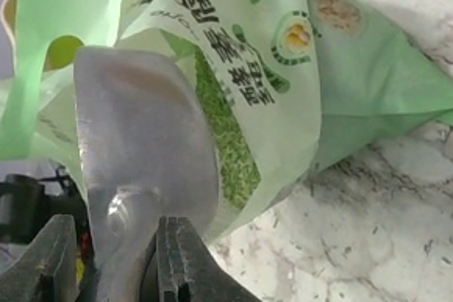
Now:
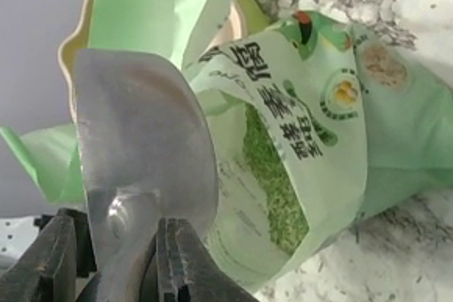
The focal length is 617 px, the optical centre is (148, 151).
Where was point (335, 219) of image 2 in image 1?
[287, 169]
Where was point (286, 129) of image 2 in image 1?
[235, 73]
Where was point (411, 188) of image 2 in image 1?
[366, 136]
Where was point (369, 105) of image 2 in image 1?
[322, 50]
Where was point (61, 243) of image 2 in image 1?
on the gripper
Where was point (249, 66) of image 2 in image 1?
[194, 8]
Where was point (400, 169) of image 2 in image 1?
[355, 117]
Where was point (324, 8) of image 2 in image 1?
out of view
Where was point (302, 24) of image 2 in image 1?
out of view
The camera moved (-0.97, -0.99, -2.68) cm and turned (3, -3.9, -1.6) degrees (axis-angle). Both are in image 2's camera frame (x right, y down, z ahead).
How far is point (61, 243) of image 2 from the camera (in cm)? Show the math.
Match in image 1: it moves with the camera, so can't triangulate
Depth: about 12.2 cm
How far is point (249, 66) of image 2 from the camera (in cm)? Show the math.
Match in image 1: (194, 8)
Lens distortion: small
Corrected for the turn = (194, 8) rotated by (-3, 3.9, 1.6) degrees = (239, 43)
Shift in y = 43 - 66 = -23 px
Pixels from centre = 43 - 151 = -108 px
Depth = (focal length * move down - pixels from centre * move ahead) / shift = (617 * (-0.99) - (-108) * (-2.68)) / (-23) = (-610.83 - 289.44) / (-23) = -900.27 / (-23) = 39.1 cm
